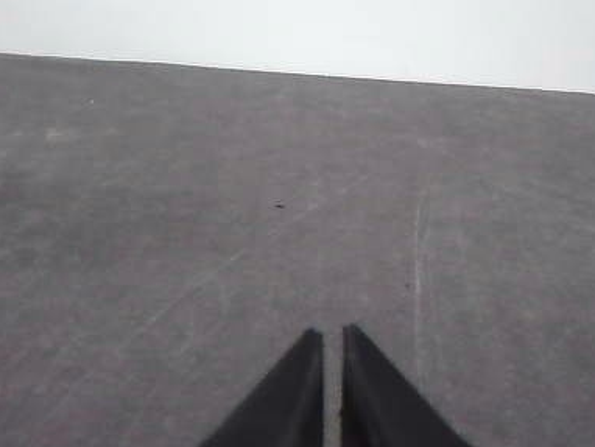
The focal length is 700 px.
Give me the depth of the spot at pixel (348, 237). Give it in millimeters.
about 441mm
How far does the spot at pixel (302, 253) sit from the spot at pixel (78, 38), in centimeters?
about 40.6cm
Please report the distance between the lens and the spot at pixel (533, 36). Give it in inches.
about 27.5in
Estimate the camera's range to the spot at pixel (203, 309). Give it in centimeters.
about 36.6cm
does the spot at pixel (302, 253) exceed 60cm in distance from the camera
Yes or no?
no
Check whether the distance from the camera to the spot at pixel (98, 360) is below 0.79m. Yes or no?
yes
